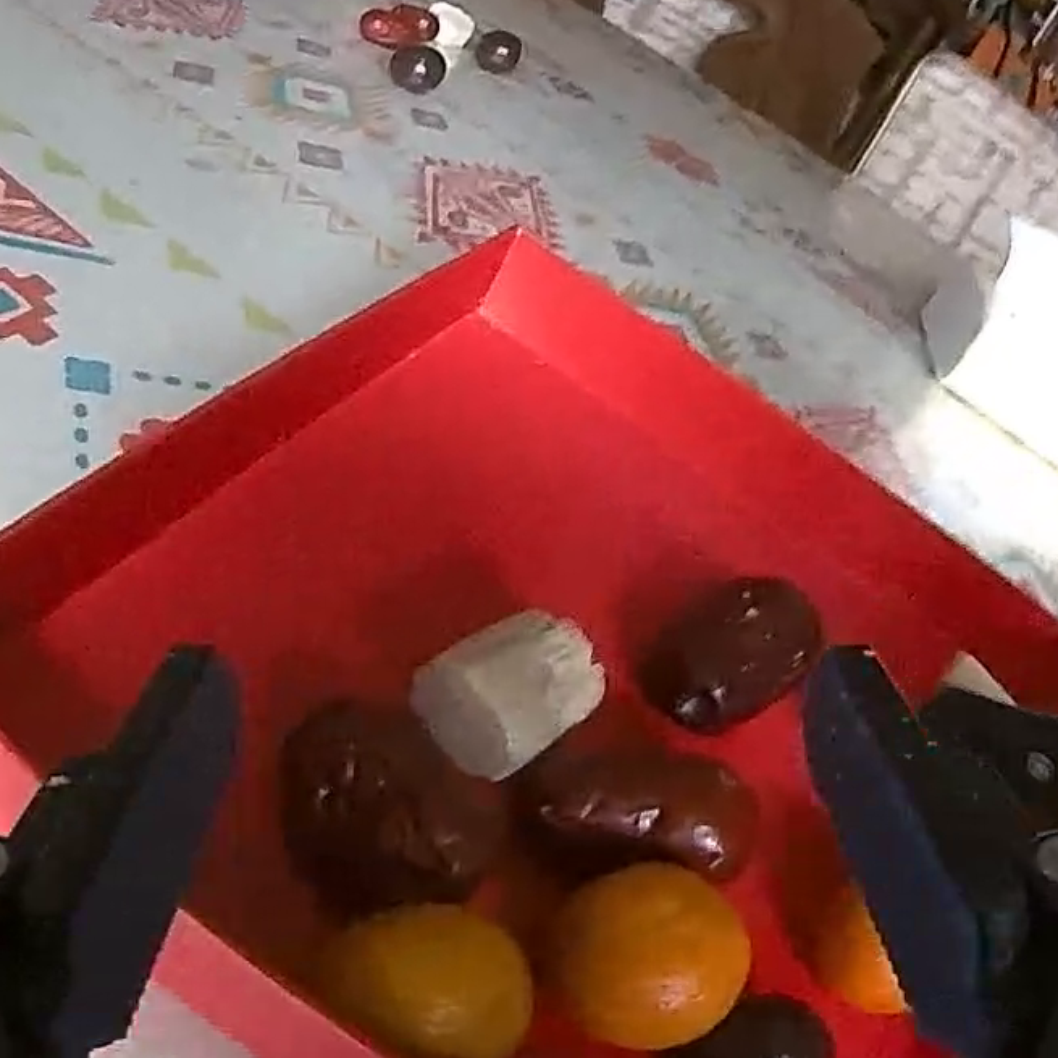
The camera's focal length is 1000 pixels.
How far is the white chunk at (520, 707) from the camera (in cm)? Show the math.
Real size ≈ 2.7 cm
Endpoints: (473, 633), (548, 750)
Size in pixels = √((548 - 473)² + (750 - 633)²) = 139 px
Distance = focal length · real size / size in pixels = 1000 · 2.7 / 139 = 19.4 cm
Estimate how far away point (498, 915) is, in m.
0.17
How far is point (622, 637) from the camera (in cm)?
24.1
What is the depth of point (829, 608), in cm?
28.8
